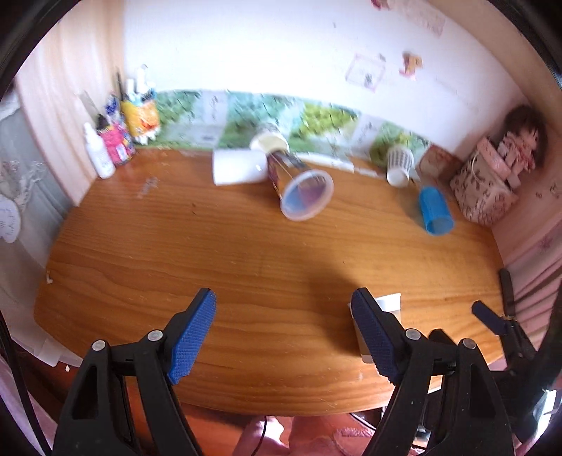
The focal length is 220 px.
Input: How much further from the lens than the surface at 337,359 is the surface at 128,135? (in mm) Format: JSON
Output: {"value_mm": 103}
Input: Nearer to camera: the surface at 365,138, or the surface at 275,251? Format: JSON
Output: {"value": "surface at 275,251"}
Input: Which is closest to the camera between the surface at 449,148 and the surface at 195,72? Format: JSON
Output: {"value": "surface at 195,72"}
